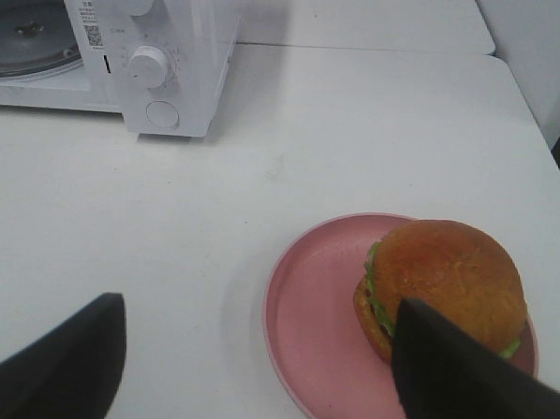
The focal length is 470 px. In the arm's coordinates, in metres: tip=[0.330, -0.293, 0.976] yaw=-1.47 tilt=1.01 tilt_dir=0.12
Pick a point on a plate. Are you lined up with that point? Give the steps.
Plate: pixel (311, 326)
Spot straight below the gripper: below the picture
Gap right in the picture ≈ 0.037 m
Gap up in the picture ≈ 0.102 m
Picture right, in the arm's axes = (cos(yaw), sin(yaw)) = (cos(-1.47), sin(-1.47)) = (0.101, -0.995)
Picture up, in the arm's axes = (-sin(yaw), cos(yaw)) = (0.995, 0.101)
Move = gap right × picture right + gap up × picture up = 0.037 × (0.101, -0.995) + 0.102 × (0.995, 0.101) = (0.105, -0.027) m
Goal = tip + move = (0.330, -0.293) + (0.105, -0.027) = (0.435, -0.320) m
Distance to move = √(0.105² + (-0.027)²) = 0.108 m
Lined up (within 0.02 m)? 0.108 ≥ 0.02, so no
